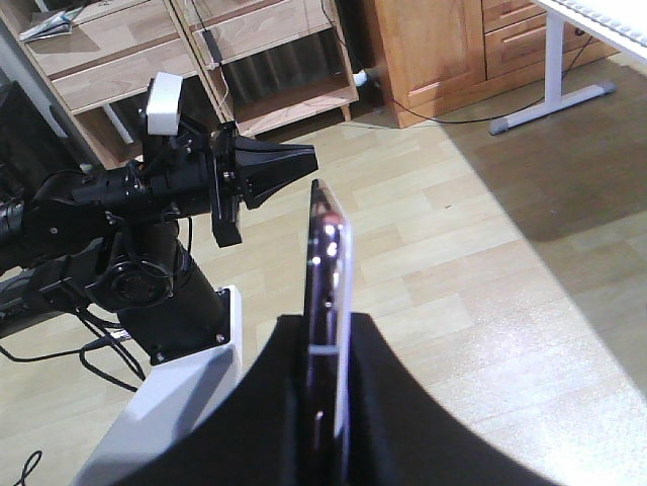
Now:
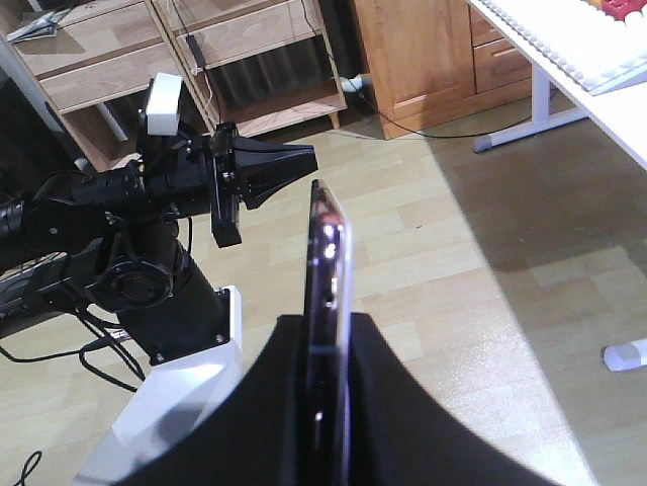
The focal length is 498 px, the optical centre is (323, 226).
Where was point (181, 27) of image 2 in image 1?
[198, 22]
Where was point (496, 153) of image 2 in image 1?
[514, 134]
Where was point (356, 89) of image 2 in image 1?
[361, 83]
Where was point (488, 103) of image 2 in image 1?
[498, 89]
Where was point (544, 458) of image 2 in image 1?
[609, 408]
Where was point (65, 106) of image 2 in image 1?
[77, 107]
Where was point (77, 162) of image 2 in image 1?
[83, 166]
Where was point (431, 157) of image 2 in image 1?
[448, 141]
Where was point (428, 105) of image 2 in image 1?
[441, 92]
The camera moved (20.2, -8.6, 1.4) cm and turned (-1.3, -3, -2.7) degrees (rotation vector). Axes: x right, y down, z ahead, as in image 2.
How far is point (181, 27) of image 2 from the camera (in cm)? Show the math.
Same point in image 1: (198, 22)
Lens distortion: small
With the camera's turn undone = (198, 22) rotated by (1.3, 3, 2.7) degrees = (234, 6)
Disparity in x = 234 - 181 = 53 px
Pixels from centre = 234 - 323 = -89 px
Depth = (focal length * move right - pixels from centre * move ahead) / disparity = (498 * 20.2 - (-89) * 1.4) / 53 = (10059.6 - (-124.6)) / 53 = 10184.2 / 53 = 192.2 cm
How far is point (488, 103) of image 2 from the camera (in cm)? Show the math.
Same point in image 1: (498, 89)
Lens distortion: small
With the camera's turn undone = (498, 89) rotated by (1.3, 3, 2.7) degrees = (536, 83)
Disparity in x = 536 - 488 = 48 px
Pixels from centre = 536 - 323 = 213 px
Depth = (focal length * move right - pixels from centre * move ahead) / disparity = (498 * 20.2 - 213 * 1.4) / 48 = (10059.6 - 298.2) / 48 = 9761.4 / 48 = 203.4 cm
